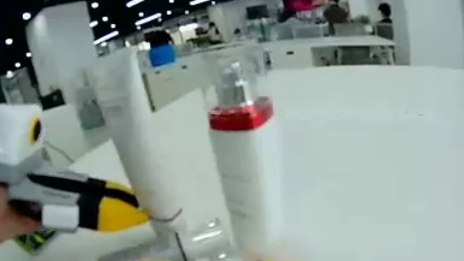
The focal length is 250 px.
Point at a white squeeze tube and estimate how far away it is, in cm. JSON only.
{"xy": [117, 81], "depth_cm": 17.1}
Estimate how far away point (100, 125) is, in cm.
384.8
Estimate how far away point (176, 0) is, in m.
4.95
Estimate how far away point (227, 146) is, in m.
0.17
